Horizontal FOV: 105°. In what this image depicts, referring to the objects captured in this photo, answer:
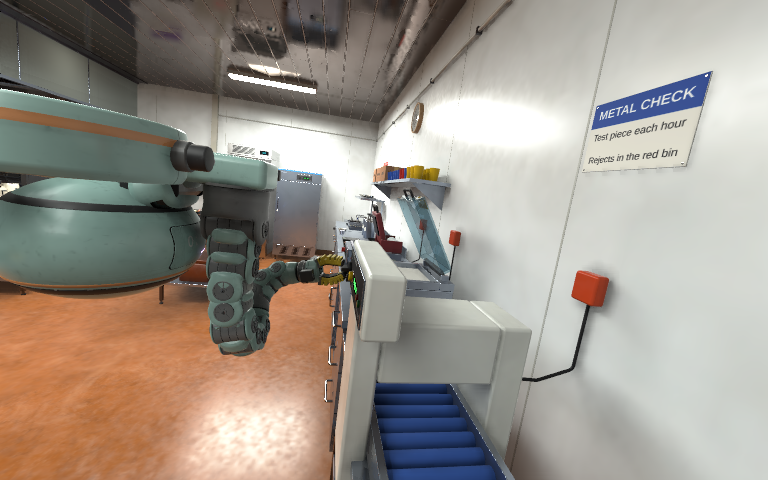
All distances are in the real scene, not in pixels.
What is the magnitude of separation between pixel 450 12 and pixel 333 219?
4.60 meters

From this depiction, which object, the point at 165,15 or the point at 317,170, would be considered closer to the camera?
the point at 165,15

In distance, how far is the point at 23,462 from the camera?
1435 millimetres

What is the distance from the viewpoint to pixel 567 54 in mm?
1103

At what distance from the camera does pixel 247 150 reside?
5.14m

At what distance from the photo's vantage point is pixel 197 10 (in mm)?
2705

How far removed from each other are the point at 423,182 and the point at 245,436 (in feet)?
6.26

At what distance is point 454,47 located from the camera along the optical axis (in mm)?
2279

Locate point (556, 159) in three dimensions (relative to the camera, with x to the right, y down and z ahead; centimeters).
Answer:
(64.1, -29.9, 110.5)

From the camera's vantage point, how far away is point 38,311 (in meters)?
2.78

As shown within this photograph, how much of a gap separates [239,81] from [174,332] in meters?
3.83

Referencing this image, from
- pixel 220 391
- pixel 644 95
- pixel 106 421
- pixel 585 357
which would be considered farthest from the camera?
pixel 220 391

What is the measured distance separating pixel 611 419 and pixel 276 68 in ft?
14.98

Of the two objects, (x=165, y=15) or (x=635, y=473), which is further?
(x=165, y=15)

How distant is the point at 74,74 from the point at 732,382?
660.7cm

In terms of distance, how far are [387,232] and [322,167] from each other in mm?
2883

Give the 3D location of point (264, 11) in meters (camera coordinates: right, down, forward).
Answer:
(-1.037, -1.983, 2.580)

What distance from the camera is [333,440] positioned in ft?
4.95

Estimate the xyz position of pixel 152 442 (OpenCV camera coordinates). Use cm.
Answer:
(-126.4, 110.6, 162.3)

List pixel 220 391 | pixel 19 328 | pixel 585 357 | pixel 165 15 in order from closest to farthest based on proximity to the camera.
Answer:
pixel 585 357
pixel 220 391
pixel 19 328
pixel 165 15

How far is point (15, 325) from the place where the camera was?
2.52 m

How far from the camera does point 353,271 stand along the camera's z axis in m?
0.80

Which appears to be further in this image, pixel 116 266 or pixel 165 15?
pixel 165 15
